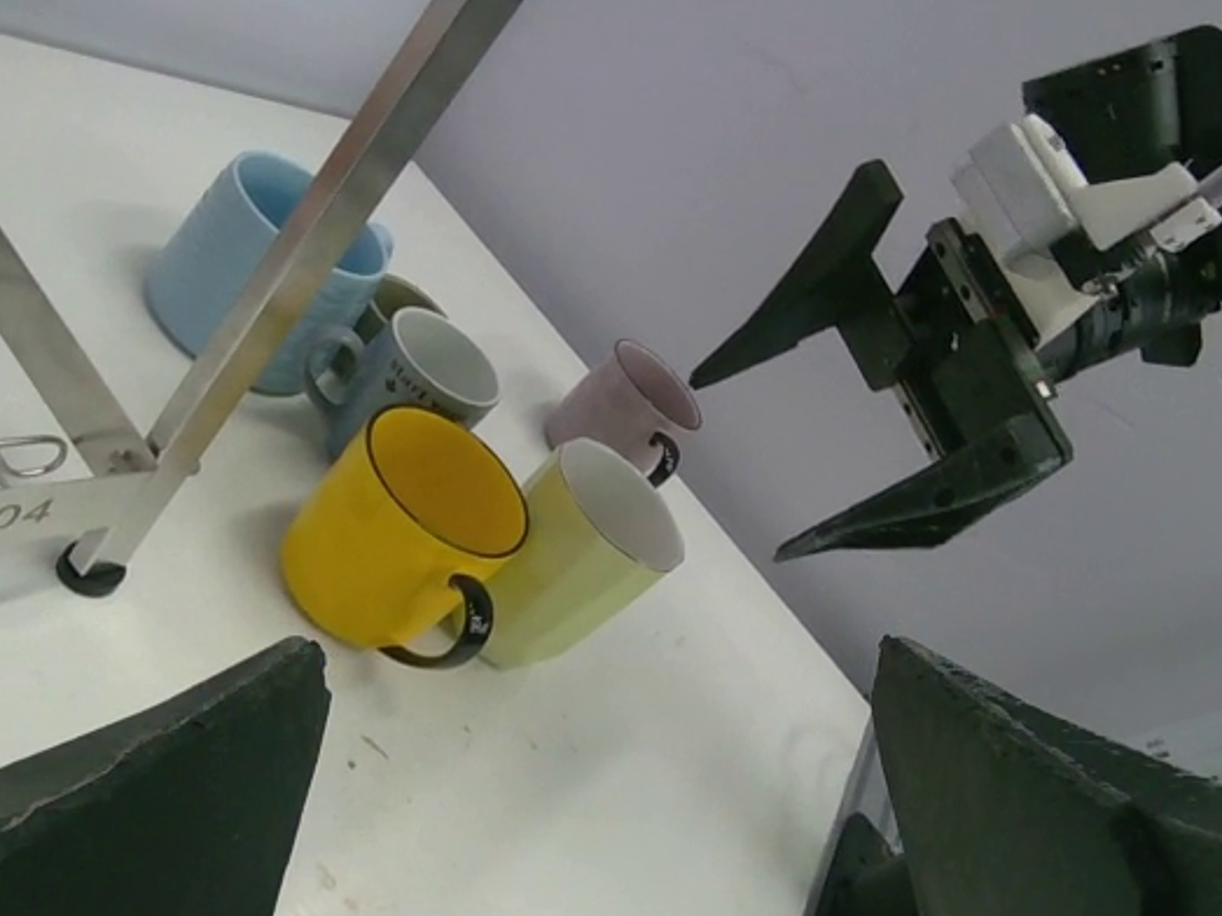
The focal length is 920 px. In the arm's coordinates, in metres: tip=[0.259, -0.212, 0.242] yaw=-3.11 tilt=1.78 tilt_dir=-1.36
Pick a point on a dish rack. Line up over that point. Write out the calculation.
Dish rack: pixel (89, 482)
Going straight down, the gripper lands: below the image
Error right in the image: about -0.094 m
Error up in the image: about 0.138 m
Image right, in the arm's axes = (cos(yaw), sin(yaw)) = (cos(-3.11), sin(-3.11)) = (-1.000, -0.032)
Image up, in the arm's axes = (-sin(yaw), cos(yaw)) = (0.032, -1.000)
Move = error right * image right + error up * image up = -0.094 * (-1.000, -0.032) + 0.138 * (0.032, -1.000) = (0.098, -0.135) m
Goal = tip + move = (0.259, -0.212) + (0.098, -0.135) = (0.357, -0.347) m
Length of the move = sqrt(0.098^2 + (-0.135)^2) = 0.167 m
Already lined up (within 0.02 m)? 0.167 >= 0.02, so no
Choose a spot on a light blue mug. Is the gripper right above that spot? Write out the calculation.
Light blue mug: pixel (209, 260)
Going straight down, the gripper lands: below the image
Error right in the image: about -0.124 m
Error up in the image: about 0.338 m
Image right, in the arm's axes = (cos(yaw), sin(yaw)) = (cos(-3.11), sin(-3.11)) = (-1.000, -0.032)
Image up, in the arm's axes = (-sin(yaw), cos(yaw)) = (0.032, -1.000)
Move = error right * image right + error up * image up = -0.124 * (-1.000, -0.032) + 0.338 * (0.032, -1.000) = (0.135, -0.334) m
Goal = tip + move = (0.259, -0.212) + (0.135, -0.334) = (0.394, -0.546) m
Length of the move = sqrt(0.135^2 + (-0.334)^2) = 0.360 m
Lined up (within 0.02 m)? 0.360 >= 0.02, so no
